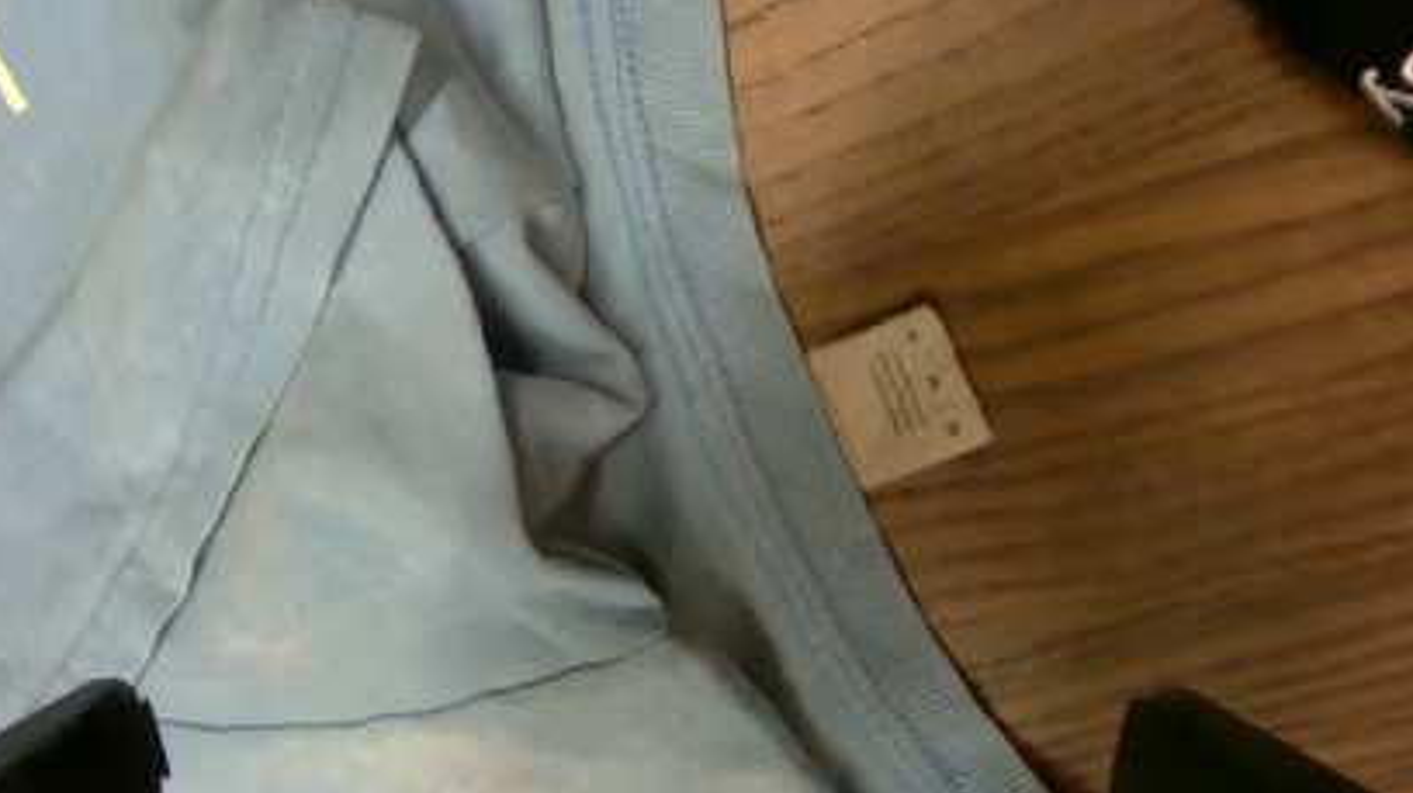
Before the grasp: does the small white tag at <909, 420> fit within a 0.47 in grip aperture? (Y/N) N.
